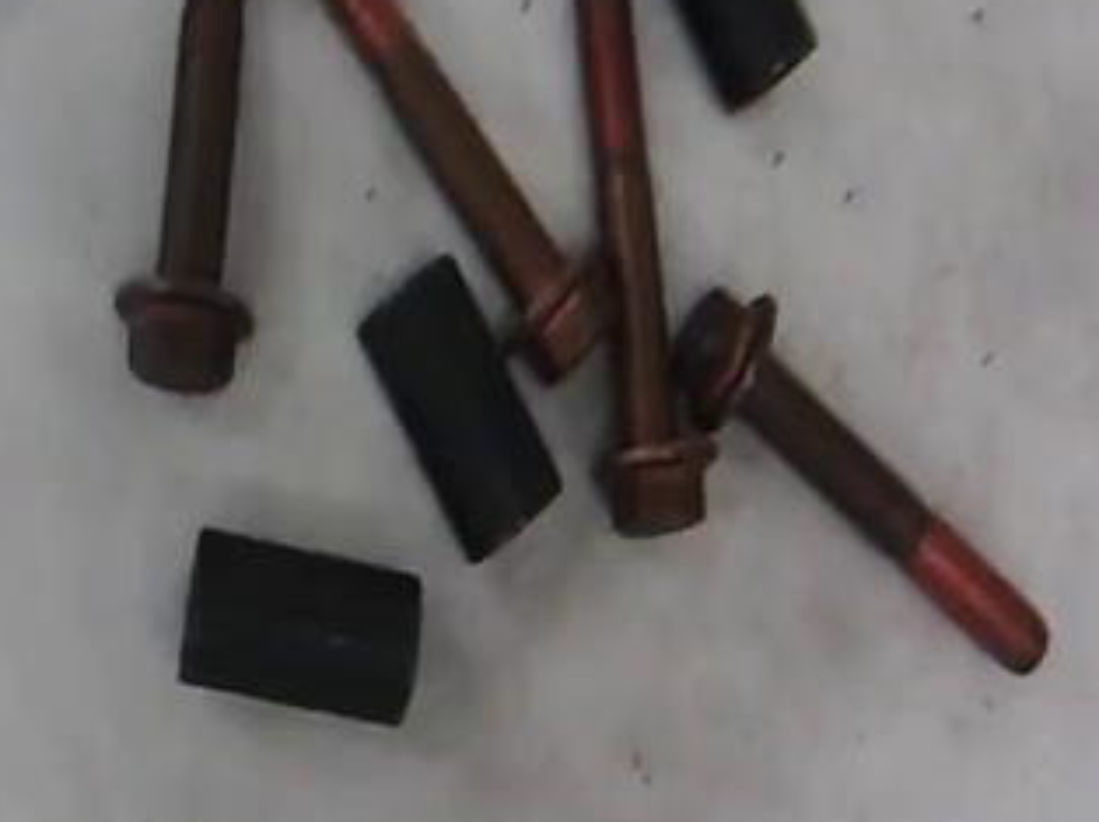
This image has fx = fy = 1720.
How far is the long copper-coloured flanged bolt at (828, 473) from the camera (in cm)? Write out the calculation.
True size: about 6.3 cm
Edges: (694, 316), (967, 635)
Apparent size = sqrt((967 - 694)^2 + (635 - 316)^2) = 420 px
Distance = focal length * true size / apparent size = 1720 * 6.3 / 420 = 25.8 cm
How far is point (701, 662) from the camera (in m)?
0.253
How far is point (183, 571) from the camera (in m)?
0.235
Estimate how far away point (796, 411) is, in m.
0.243
